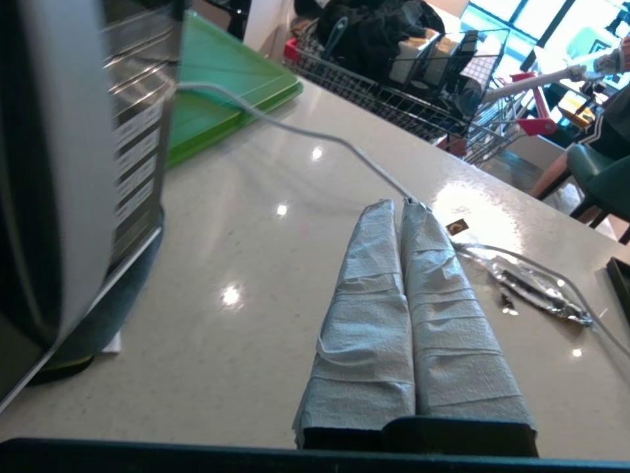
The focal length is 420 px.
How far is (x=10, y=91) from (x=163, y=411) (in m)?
0.23

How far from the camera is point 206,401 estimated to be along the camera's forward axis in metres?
0.31

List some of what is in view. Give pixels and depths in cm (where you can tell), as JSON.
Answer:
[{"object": "green board", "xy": [218, 63], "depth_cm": 68.7}, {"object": "white cable", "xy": [300, 131]}]

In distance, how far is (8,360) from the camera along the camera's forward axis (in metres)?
0.21

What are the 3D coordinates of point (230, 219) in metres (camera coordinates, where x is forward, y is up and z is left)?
(0.459, 0.019, 0.088)

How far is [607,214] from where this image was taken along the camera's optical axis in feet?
6.97

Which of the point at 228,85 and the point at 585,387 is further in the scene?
the point at 228,85

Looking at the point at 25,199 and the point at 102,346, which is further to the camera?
the point at 102,346

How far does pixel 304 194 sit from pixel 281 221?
70 millimetres

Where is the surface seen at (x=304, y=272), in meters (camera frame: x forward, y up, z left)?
(0.436, -0.036, 0.010)

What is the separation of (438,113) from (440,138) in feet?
0.26

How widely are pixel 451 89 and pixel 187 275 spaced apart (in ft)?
3.60

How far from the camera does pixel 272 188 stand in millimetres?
527

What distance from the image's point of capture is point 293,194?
531mm

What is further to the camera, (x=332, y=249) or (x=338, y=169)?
(x=338, y=169)

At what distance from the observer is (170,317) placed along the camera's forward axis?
34.8cm

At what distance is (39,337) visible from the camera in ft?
0.71

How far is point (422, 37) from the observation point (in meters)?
1.36
